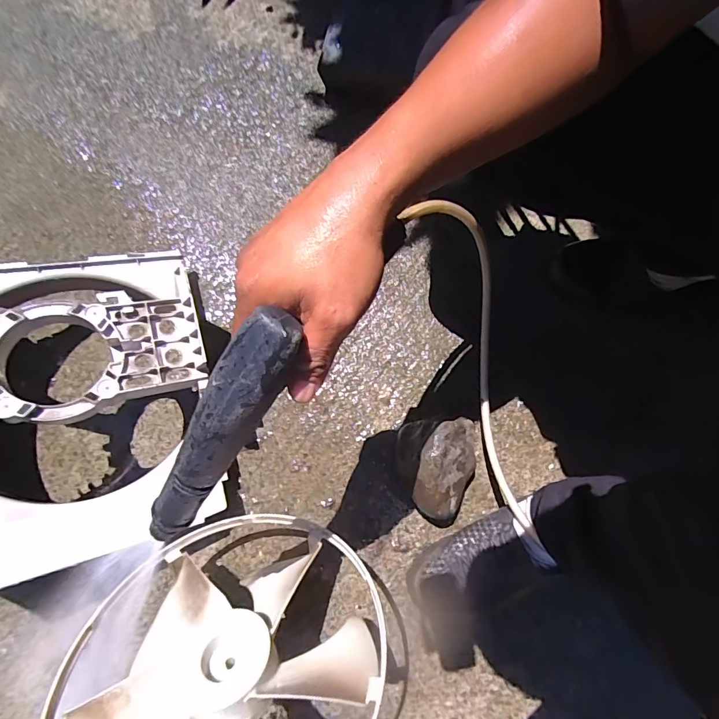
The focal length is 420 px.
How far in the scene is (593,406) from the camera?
0.67m

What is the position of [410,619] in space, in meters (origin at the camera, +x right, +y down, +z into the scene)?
(0.071, 0.361, 0.582)

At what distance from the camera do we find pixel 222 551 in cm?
59.5

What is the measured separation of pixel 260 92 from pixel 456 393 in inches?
25.73

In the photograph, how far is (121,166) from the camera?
28.68 inches

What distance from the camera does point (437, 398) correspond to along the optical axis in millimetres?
643

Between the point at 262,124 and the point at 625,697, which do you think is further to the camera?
the point at 262,124

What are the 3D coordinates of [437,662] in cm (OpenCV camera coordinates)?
(10.7, 41.3, 57.1)

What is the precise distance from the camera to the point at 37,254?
2.299ft

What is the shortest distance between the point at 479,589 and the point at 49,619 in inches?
22.68

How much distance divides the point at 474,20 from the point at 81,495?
71.6cm

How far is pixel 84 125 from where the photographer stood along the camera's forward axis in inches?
29.71

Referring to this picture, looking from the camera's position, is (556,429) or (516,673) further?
(556,429)

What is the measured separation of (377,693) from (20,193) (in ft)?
2.96

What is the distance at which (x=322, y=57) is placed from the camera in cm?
80.3

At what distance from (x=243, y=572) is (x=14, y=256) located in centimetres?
63.1

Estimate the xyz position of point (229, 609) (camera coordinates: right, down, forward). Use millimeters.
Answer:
(-137, 264, 442)

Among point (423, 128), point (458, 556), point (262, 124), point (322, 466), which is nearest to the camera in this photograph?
point (423, 128)

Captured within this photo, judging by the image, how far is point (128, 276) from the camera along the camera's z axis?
61.5 centimetres

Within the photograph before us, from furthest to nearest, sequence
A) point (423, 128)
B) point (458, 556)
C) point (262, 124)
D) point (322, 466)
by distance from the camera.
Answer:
1. point (262, 124)
2. point (322, 466)
3. point (458, 556)
4. point (423, 128)

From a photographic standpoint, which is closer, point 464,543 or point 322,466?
point 464,543

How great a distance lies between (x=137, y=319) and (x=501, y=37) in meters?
0.45

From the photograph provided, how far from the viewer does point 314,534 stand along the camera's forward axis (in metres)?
0.52
